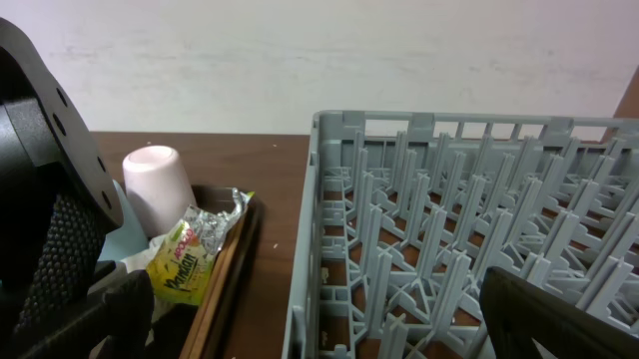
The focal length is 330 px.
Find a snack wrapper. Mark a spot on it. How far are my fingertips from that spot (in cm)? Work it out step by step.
Where the fingertips would meet: pixel (315, 297), depth: about 9.5 cm
Snack wrapper: pixel (181, 265), depth: about 29.8 cm
Forward = object depth - fingertip depth = 29.8 - 9.5 = 20.3 cm
Right of the fingertips: about -12.5 cm
Down from the fingertips: about 4.6 cm
Straight-line distance = sqrt(forward^2 + right^2 + down^2) = sqrt(20.3^2 + (-12.5)^2 + 4.6^2) = 24.3 cm
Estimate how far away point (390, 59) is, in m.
0.545
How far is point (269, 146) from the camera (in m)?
0.571
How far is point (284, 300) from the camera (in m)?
0.292
